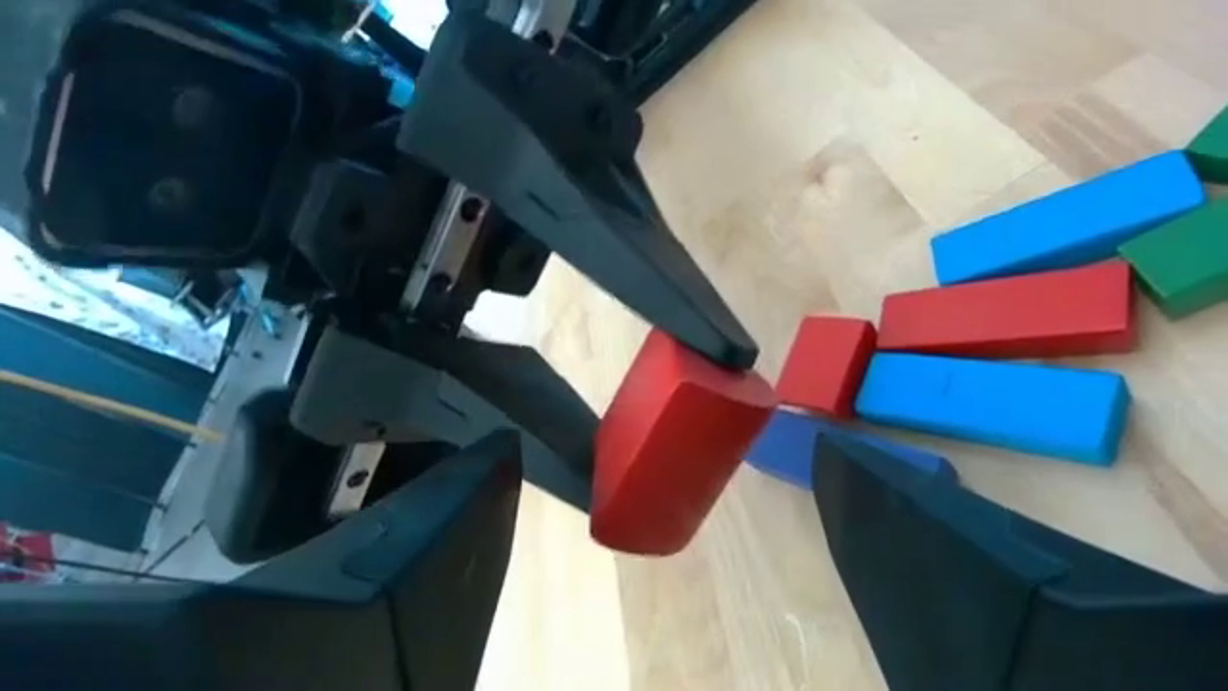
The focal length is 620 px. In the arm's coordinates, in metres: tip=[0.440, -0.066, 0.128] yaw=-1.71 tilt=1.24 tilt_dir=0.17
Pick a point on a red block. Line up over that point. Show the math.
Red block: pixel (676, 440)
Spot straight below the gripper: (676, 459)
Gap right in the image ≈ 0.010 m
Gap up in the image ≈ -0.008 m (measured in the arm's xy plane; from this camera angle, the point appears above the landing spot)
Image right, in the arm's axes = (cos(yaw), sin(yaw)) = (cos(-1.71), sin(-1.71)) = (-0.139, -0.990)
Image up, in the arm's axes = (-sin(yaw), cos(yaw)) = (0.990, -0.139)
Move = gap right * image right + gap up * image up = 0.010 * (-0.139, -0.990) + (-0.008) * (0.990, -0.139) = (-0.009, -0.009) m
Goal = tip + move = (0.440, -0.066) + (-0.009, -0.009) = (0.431, -0.075) m
Distance to move = sqrt((-0.009)^2 + (-0.009)^2) = 0.013 m
Lined up to begin with (within 0.02 m)? 0.013 < 0.02, so yes
